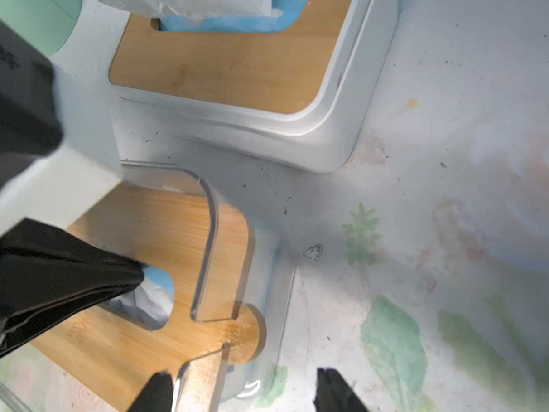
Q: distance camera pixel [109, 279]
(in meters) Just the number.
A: 0.140
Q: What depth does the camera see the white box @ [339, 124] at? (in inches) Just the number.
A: 6.8
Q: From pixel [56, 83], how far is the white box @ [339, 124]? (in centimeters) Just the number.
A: 13.6
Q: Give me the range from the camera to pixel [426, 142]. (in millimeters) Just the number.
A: 198
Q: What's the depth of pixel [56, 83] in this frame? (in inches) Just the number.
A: 2.9
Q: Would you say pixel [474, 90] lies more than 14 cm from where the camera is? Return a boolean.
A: true
